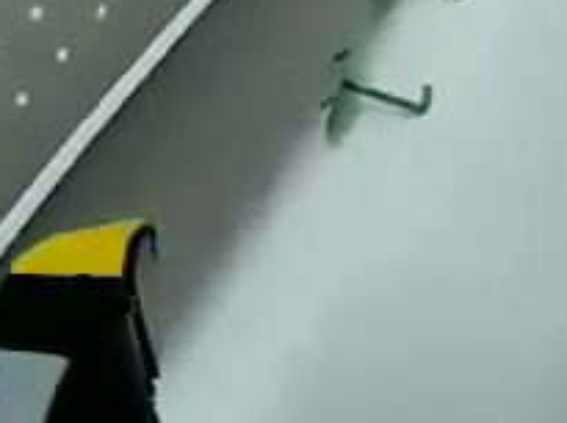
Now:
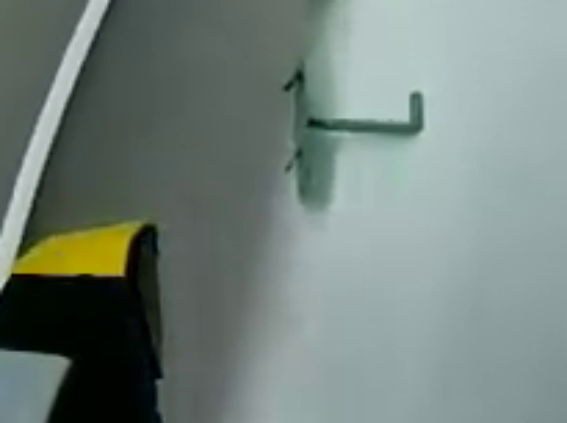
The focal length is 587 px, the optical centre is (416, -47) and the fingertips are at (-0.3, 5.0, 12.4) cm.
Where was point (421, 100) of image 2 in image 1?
[431, 91]
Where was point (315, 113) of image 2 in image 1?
[350, 79]
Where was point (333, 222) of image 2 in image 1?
[345, 155]
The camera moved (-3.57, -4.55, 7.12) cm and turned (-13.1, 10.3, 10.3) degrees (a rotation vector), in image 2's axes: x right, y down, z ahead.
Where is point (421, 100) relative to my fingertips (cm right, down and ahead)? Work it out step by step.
Match in image 1: (431, 91)
Lens distortion: small
Without the rotation = (431, 91) rotated by (13.1, -10.3, -10.3) degrees = (338, -40)
Shift in y = -40 - 100 = -140 px
Pixels from centre = -40 - (-47) = 7 px
Depth = (focal length * move down - pixels from centre * move ahead) / shift = (587 * (-4.55) - 7 * 7.12) / (-140) = (-2670.85 - 49.84) / (-140) = -2720.69 / (-140) = 19.4 cm
Right of the camera = (x - centre x) * depth / focal length = (421 - 416) * 19.4 / 587 = 0.2 cm
Down from the camera = (y - centre y) * depth / focal length = (100 - (-47)) * 19.4 / 587 = 4.9 cm
Offset = (right, down, depth) - fingertips = (0.2, 4.9, 19.4) - (-0.3, 5.0, 12.4) = (0.5, -0.1, 7.0) cm
Between the fingers? no
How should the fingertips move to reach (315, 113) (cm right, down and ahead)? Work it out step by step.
Match in image 1: (350, 79)
Lens distortion: small
Without the rotation = (350, 79) rotated by (13.1, -10.3, -10.3) degrees = (255, -35)
Shift in y = -35 - 113 = -148 px
Pixels from centre = -35 - (-47) = 12 px
Depth = (focal length * move down - pixels from centre * move ahead) / shift = (587 * (-4.55) - 12 * 7.12) / (-148) = (-2670.85 - 85.44) / (-148) = -2756.29 / (-148) = 18.6 cm
Right of the camera ~ -3.3 cm
Down from the camera ~ 5.3 cm
Offset = (right, down, depth) - fingertips = (-3.3, 5.3, 18.6) - (-0.3, 5.0, 12.4) = (-3.0, 0.3, 6.2) cm
Between the fingers? no
